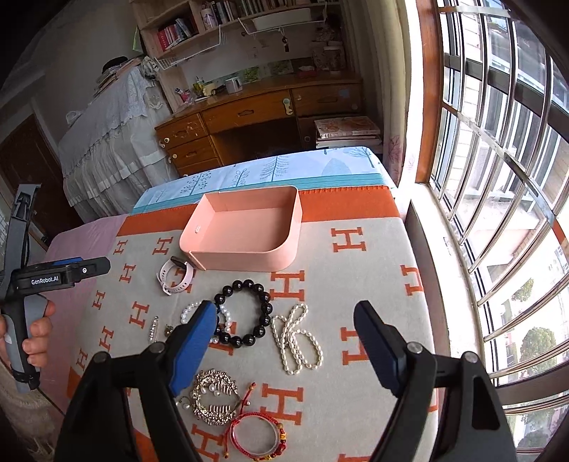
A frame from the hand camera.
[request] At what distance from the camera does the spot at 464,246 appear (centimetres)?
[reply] About 58 centimetres.
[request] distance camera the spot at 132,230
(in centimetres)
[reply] Maybe 47 centimetres.
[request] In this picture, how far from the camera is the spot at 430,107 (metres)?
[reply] That's 0.55 metres.
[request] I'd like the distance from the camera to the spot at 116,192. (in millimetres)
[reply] About 1276 millimetres.
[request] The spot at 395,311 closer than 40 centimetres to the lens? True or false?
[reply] true
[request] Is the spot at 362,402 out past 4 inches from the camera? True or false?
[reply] true
